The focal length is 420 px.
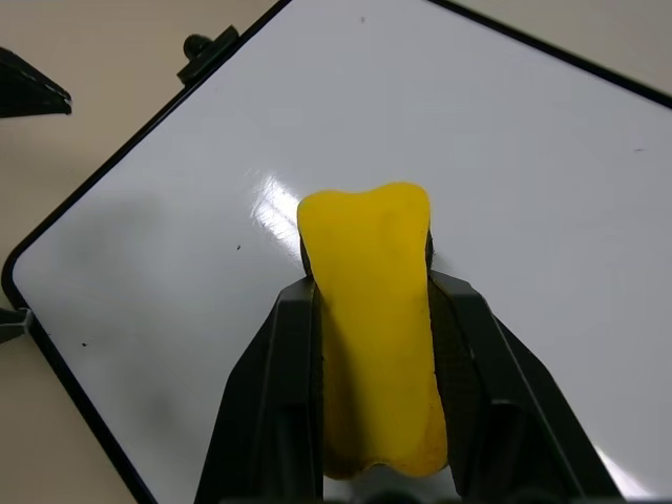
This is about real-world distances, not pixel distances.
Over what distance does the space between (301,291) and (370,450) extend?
35mm

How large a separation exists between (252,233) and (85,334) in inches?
2.36

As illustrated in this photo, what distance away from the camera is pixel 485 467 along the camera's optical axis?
0.067 metres

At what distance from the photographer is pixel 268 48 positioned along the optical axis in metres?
0.158

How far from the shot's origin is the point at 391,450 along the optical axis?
0.273 feet

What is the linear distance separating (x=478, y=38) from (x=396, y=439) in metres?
0.130

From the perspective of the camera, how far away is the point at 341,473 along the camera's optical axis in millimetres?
84

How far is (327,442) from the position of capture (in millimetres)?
85

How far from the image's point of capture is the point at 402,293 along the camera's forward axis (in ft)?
0.307

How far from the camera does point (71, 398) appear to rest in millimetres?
120

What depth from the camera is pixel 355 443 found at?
3.33 inches

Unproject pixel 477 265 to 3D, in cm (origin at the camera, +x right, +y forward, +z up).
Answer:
(4.2, 11.7, -0.4)

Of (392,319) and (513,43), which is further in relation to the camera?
(513,43)

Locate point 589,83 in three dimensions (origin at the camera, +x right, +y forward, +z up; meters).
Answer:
(0.081, 0.129, 0.052)

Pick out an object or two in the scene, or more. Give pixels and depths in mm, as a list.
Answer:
- yellow block [375, 315]: 92 mm

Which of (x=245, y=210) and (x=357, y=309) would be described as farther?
(x=245, y=210)

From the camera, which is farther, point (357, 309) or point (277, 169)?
point (277, 169)
